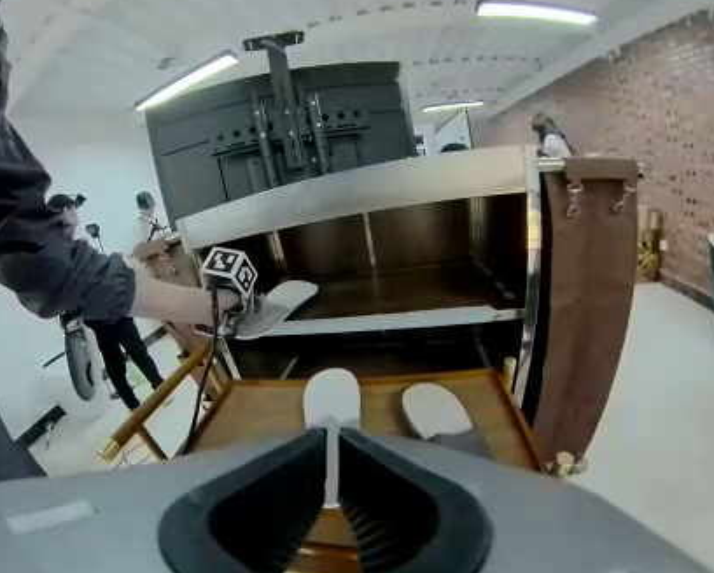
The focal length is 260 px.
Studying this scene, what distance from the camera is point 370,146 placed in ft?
3.67

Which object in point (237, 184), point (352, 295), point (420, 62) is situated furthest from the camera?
point (420, 62)

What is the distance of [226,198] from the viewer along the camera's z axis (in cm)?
101.8

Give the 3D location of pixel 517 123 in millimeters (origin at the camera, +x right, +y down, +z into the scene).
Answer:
(3012, -3012, 4175)

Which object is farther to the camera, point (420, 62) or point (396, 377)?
point (420, 62)

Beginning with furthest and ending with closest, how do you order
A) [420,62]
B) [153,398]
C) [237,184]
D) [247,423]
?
[420,62] > [237,184] > [247,423] > [153,398]

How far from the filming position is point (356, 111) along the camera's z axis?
3.252 ft

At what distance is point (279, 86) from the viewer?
88.1 cm

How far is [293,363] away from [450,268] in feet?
2.26

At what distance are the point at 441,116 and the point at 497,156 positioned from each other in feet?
18.66

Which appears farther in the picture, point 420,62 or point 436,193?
point 420,62

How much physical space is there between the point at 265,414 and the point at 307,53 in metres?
3.58

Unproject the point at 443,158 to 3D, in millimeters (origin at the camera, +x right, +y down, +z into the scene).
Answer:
(147, -214, 416)

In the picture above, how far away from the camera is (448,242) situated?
0.88 metres

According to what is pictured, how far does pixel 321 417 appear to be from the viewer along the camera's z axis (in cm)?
45.3

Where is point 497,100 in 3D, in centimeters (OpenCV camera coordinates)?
(284.3, -366.0, 440.4)

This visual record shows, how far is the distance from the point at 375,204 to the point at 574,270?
1.346 ft

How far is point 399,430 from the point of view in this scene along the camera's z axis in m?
0.43

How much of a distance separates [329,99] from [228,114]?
0.44 metres

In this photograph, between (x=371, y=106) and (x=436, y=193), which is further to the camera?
(x=371, y=106)

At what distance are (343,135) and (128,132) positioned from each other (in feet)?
10.18

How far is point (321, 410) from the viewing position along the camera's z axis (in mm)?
470

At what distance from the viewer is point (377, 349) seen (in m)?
1.03
